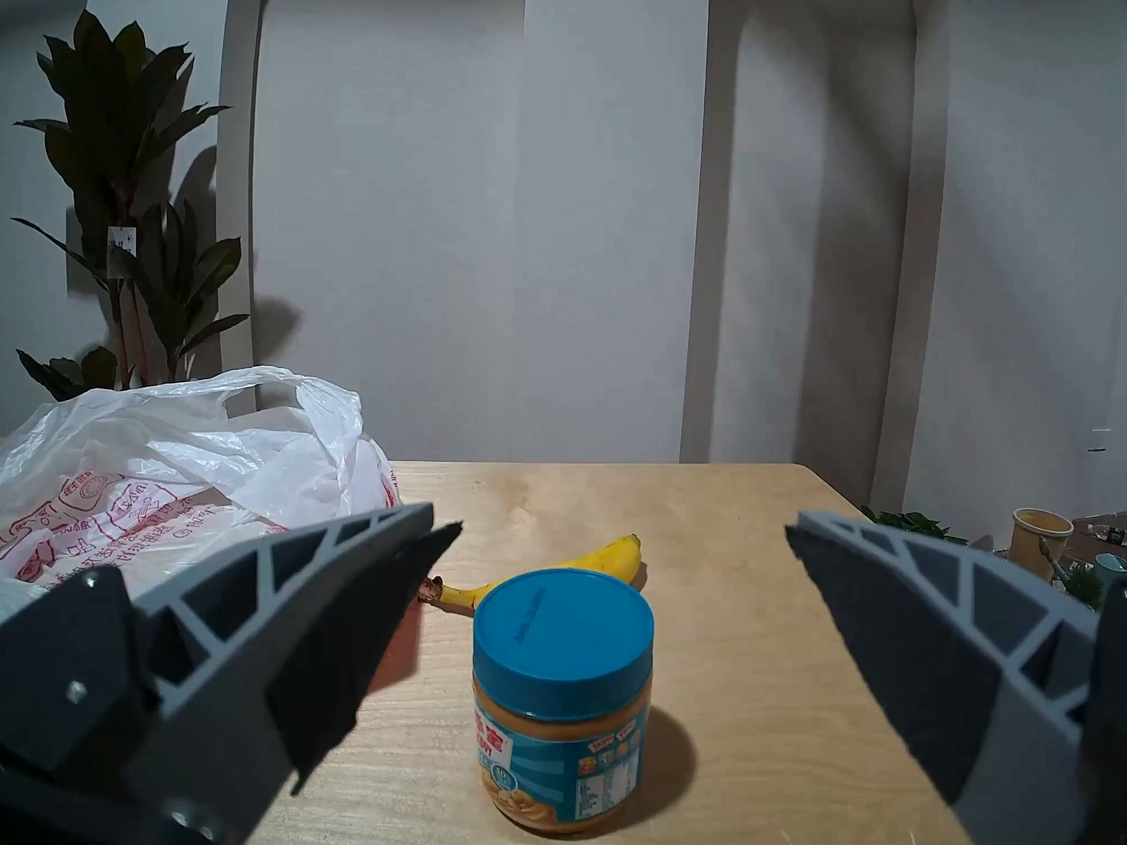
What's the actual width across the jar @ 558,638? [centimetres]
6.7 centimetres or so.
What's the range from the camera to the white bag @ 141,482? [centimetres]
43.0 centimetres or so.
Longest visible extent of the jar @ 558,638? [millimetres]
close to 108 millimetres
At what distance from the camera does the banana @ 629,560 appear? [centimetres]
38.0 centimetres from the camera.
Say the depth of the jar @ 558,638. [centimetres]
Maybe 20.5 centimetres.
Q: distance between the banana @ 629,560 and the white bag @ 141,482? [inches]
Approximately 17.1 inches.
